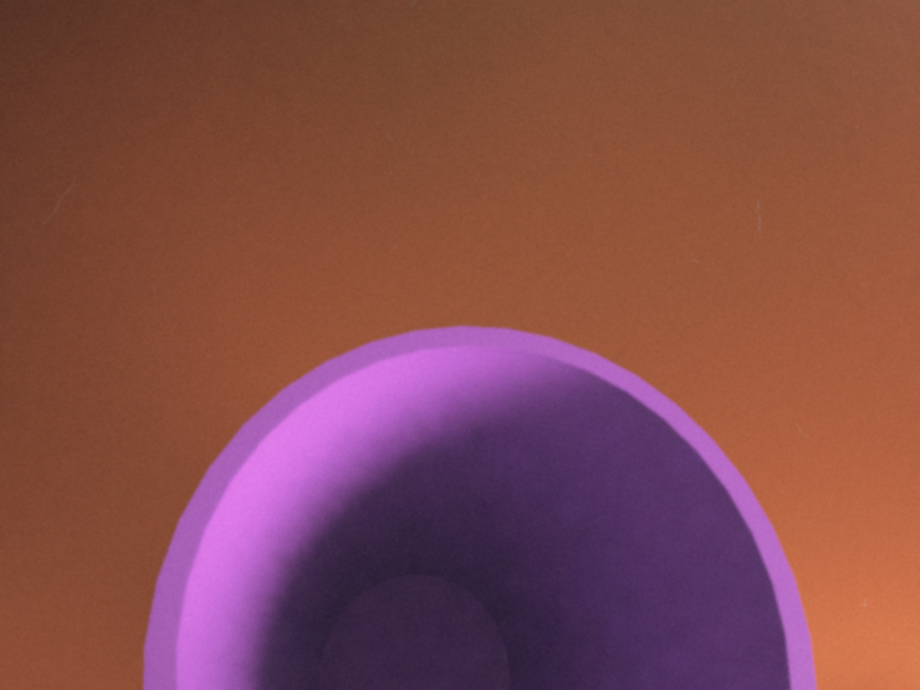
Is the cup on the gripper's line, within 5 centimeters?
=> yes
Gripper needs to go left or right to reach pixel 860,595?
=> right
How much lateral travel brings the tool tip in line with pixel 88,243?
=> left: 11.6 centimeters
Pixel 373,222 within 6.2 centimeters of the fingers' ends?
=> no
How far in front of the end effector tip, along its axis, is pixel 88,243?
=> 8.9 centimeters
